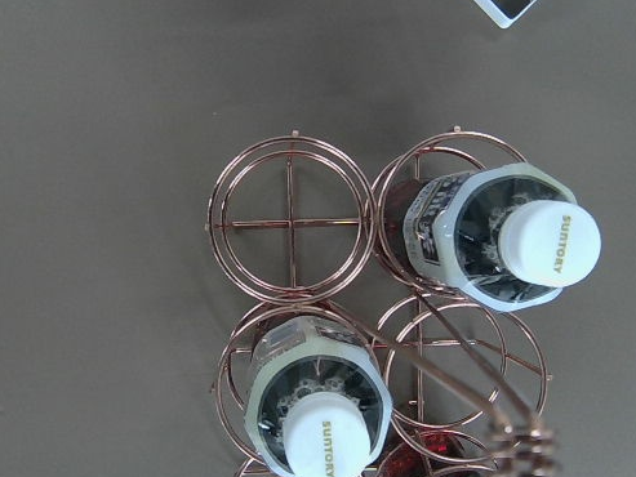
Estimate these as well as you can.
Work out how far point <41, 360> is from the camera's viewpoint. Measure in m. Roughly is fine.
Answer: 0.42 meters
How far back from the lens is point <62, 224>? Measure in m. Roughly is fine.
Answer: 0.42 meters
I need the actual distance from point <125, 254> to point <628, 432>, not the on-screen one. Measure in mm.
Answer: 388 millimeters
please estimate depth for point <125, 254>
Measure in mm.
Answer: 418 millimeters
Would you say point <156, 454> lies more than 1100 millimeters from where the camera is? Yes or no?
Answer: no
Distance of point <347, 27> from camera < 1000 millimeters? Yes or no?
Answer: yes
